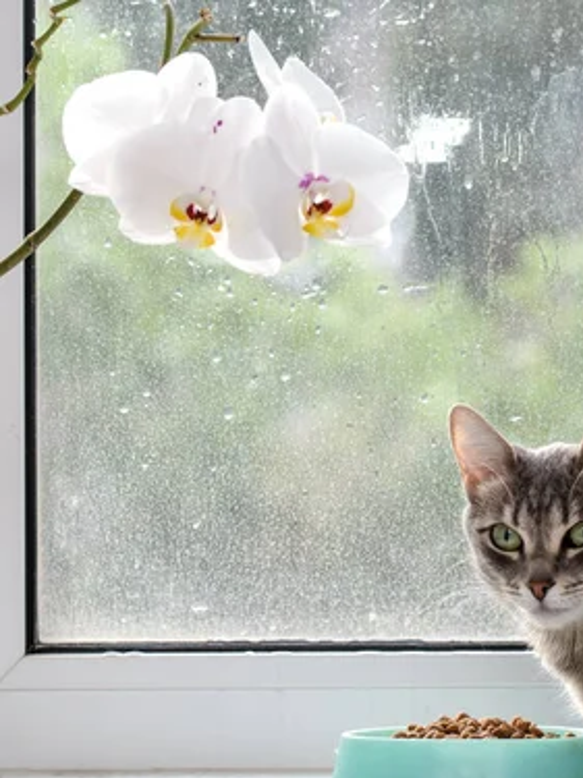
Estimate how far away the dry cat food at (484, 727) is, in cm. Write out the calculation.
Endpoints: (393, 734), (556, 734)
Actual size ≈ 8.7 cm
Apparent size = 556 − 393 = 163 px
Focal length ≈ 3830 px
Depth = focal length × actual size / apparent size = 3830 × 8.7 / 163 = 204.4 cm
